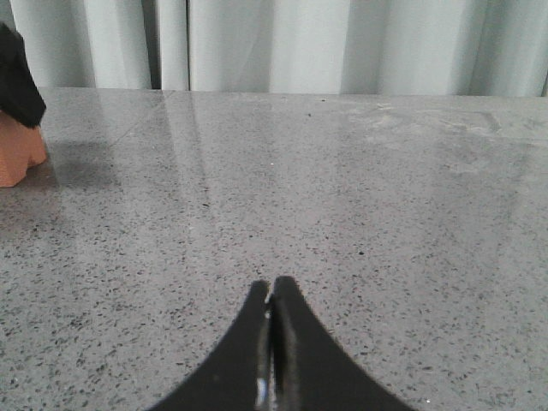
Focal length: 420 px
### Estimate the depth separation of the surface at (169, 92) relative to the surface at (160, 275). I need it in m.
Around 0.388 m, I think.

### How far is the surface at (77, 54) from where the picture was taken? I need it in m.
That's 0.676 m.

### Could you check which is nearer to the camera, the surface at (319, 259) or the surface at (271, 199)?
That would be the surface at (319, 259).

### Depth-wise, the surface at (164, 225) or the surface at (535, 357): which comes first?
That's the surface at (535, 357).

